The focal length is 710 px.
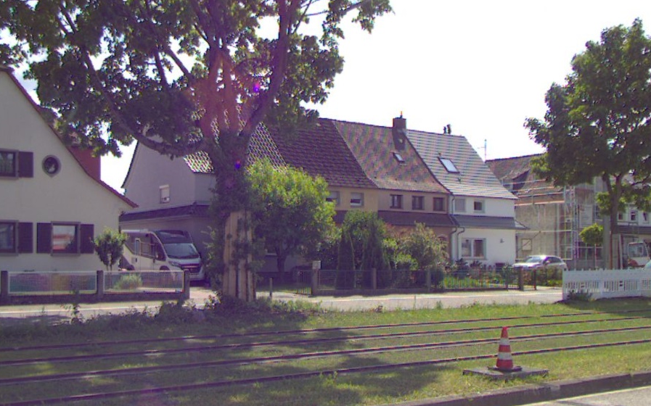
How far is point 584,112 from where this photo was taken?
27.3 m

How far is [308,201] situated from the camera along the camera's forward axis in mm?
35865

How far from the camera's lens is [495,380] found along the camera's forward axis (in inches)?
332

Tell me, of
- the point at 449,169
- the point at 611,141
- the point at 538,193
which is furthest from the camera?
the point at 538,193

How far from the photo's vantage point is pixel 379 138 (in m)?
50.2

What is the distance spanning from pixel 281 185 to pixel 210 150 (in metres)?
17.0

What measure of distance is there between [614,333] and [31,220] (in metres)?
21.7

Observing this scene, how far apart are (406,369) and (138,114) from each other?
1006 centimetres

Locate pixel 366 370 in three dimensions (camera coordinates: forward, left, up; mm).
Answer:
(9053, -484, -2031)

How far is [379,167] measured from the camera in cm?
4734

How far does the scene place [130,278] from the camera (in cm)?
2806

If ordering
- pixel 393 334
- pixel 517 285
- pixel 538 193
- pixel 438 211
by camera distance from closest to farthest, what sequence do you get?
1. pixel 393 334
2. pixel 517 285
3. pixel 438 211
4. pixel 538 193

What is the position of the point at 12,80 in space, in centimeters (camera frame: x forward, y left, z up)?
(2738, 1251, 477)

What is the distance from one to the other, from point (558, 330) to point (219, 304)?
741cm

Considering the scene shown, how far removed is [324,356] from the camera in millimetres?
10653

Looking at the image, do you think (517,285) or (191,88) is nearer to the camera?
(191,88)

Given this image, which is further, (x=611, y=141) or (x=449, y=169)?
(x=449, y=169)

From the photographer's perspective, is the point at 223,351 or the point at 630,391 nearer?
the point at 630,391

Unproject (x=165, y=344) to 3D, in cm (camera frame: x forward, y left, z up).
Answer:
(1122, 259, -221)

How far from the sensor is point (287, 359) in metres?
9.97

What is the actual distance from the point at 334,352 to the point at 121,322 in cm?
495

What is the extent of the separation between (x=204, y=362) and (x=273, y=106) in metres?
10.5

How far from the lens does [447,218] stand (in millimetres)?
48109
